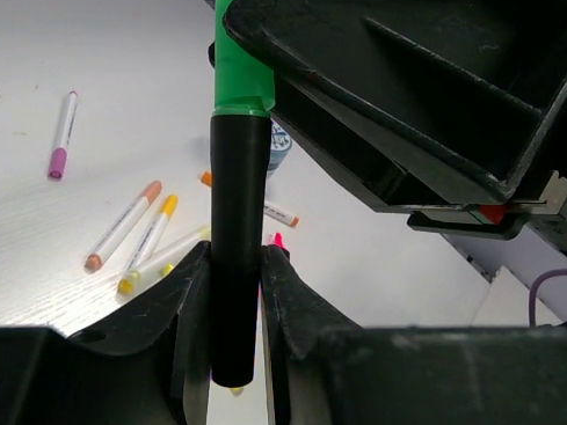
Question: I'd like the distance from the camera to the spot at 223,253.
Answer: 12.2 cm

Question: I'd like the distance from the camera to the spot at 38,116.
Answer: 43.6 cm

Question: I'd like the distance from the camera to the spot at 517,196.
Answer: 11.8 cm

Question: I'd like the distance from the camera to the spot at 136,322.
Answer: 8.1 cm

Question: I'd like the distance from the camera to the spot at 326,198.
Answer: 60.2 cm

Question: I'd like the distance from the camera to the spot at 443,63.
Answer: 11.2 cm

